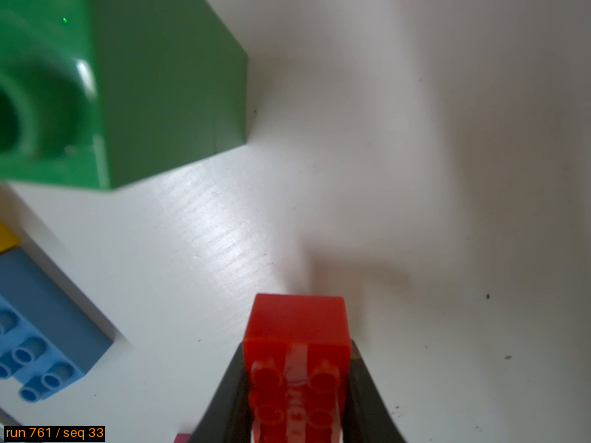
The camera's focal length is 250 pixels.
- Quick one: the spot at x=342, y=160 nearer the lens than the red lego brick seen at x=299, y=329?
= No.
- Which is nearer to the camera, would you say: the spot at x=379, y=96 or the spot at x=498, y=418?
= spot at x=379, y=96
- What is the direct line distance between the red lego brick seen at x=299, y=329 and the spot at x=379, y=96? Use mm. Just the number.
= 85
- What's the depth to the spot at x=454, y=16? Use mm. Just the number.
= 88
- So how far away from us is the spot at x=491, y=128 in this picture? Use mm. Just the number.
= 101
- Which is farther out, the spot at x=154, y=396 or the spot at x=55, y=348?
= spot at x=154, y=396
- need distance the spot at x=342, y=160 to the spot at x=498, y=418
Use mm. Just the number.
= 185
